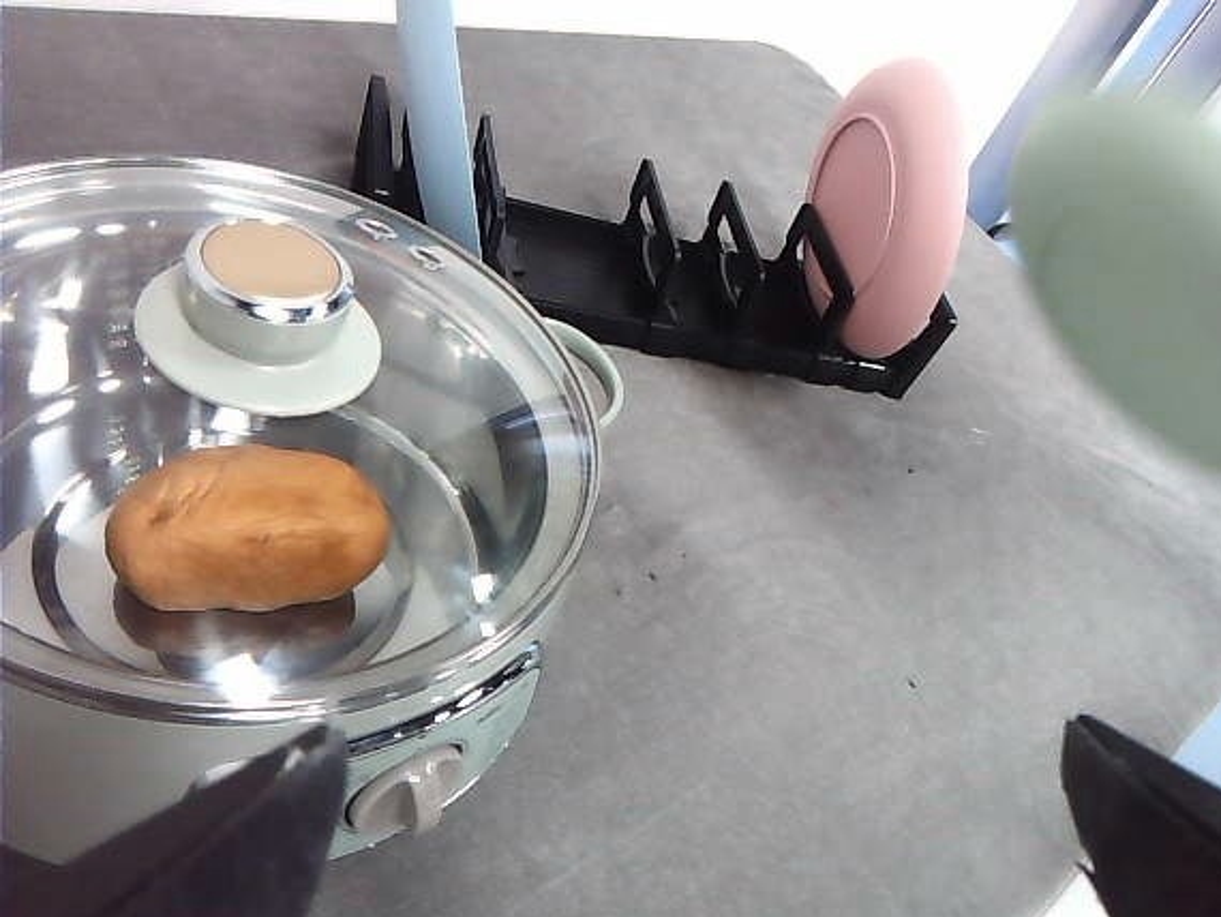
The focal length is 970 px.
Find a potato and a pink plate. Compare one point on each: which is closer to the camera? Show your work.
Potato: pixel (249, 525), depth ≈ 34.5 cm
Pink plate: pixel (890, 204), depth ≈ 63.6 cm
Comparison: 34.5 < 63.6
Closer to the camera: potato
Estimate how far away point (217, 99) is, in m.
0.646
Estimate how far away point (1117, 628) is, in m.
0.692
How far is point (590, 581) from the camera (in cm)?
52.2
